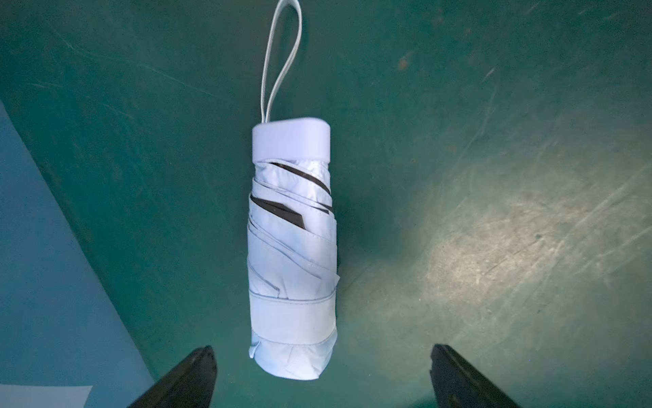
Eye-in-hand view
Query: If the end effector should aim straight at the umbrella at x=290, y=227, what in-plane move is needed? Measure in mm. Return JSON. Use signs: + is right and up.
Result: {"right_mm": -18, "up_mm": 25}
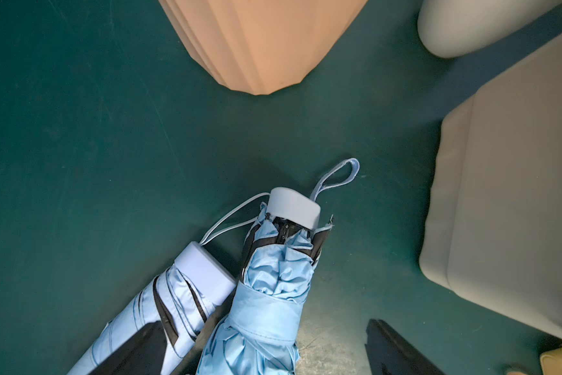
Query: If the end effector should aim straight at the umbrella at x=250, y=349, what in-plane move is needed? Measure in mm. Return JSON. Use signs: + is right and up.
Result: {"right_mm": -10, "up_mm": -65}
